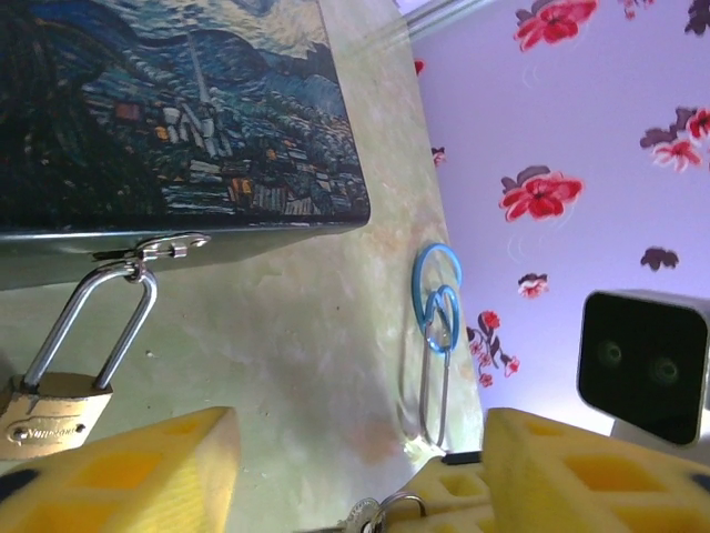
The distance from the camera to the key located at (369, 513) is 4 inches.
Relative to the camera, pixel (650, 351) sits at a depth of 5 inches.
The camera depth at the padlock located at (50, 411) is 5 inches.
